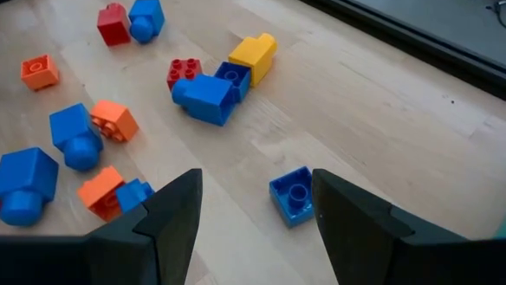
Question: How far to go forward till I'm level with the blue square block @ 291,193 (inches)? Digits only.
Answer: 3.2

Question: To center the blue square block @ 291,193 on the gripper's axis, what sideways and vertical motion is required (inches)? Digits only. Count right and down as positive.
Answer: [1.4, 2.4]

